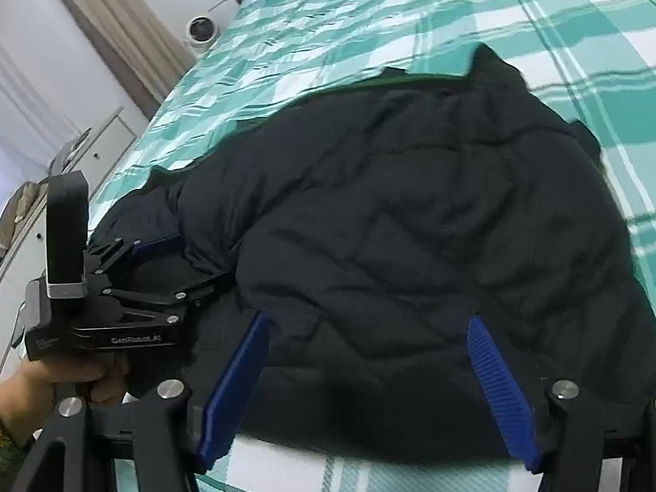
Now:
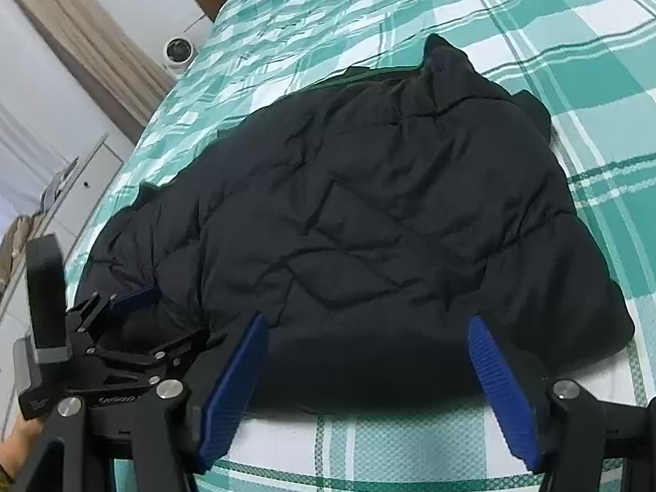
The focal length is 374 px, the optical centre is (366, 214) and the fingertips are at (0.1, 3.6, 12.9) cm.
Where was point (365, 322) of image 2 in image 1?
[406, 373]
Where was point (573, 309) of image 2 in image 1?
[629, 374]
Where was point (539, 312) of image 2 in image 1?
[592, 379]
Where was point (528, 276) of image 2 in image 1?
[586, 339]
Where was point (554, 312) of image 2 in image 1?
[610, 375]
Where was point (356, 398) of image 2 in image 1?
[375, 445]
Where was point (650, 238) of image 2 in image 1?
out of view
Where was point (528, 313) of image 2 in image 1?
[582, 379]
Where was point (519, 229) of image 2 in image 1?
[585, 288]
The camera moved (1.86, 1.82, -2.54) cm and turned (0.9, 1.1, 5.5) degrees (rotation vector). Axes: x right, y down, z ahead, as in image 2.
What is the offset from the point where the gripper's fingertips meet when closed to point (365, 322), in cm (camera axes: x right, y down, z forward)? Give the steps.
Same point in image 1: (406, 373)
Lens distortion: too large to triangulate
Estimated depth ≈ 17.1 cm
Right of the camera ≈ 0.0 cm
Down from the camera ≈ 5.1 cm
Offset = (right, down, depth) - fingertips = (0.0, 5.1, 17.1) - (0.1, 3.6, 12.9) = (-0.1, 1.5, 4.2) cm
Would closing now pinch that exact spot? no
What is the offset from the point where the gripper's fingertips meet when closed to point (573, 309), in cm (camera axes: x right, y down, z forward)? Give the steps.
Same point in image 1: (629, 374)
Lens distortion: too large to triangulate
Estimated depth ≈ 14.2 cm
Right of the camera ≈ 9.1 cm
Down from the camera ≈ 4.2 cm
Offset = (right, down, depth) - fingertips = (9.1, 4.2, 14.2) - (0.1, 3.6, 12.9) = (9.0, 0.6, 1.3) cm
Would closing now pinch that exact spot? no
